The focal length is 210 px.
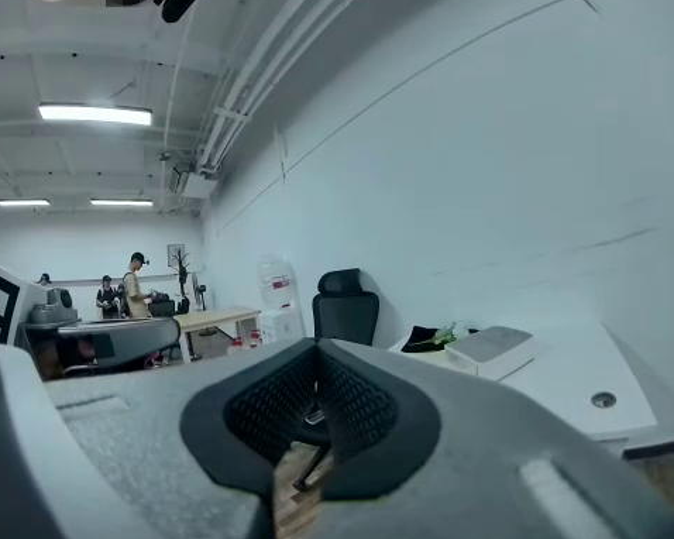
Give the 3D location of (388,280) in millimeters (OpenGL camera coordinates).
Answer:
(300, -65, -1247)

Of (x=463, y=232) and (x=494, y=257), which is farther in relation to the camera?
(x=463, y=232)

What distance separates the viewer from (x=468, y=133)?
2.605ft

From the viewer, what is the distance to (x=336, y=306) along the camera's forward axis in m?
1.426

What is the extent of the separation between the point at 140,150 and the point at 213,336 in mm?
3985

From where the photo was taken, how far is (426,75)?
84.2 centimetres

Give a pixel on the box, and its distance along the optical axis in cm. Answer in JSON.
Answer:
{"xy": [489, 347], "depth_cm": 60.6}

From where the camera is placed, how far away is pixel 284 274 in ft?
6.348

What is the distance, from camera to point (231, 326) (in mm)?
3997

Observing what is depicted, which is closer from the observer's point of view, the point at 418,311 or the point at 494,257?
the point at 494,257

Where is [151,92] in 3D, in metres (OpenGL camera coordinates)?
(-2.323, 2.143, -1.557)

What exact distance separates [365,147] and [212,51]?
2109mm

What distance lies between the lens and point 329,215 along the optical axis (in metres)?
1.533

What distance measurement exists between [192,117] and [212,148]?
2.781ft

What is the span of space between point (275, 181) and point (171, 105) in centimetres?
137.9

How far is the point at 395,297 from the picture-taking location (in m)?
1.227

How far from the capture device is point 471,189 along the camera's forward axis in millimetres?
850

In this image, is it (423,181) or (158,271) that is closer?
(423,181)
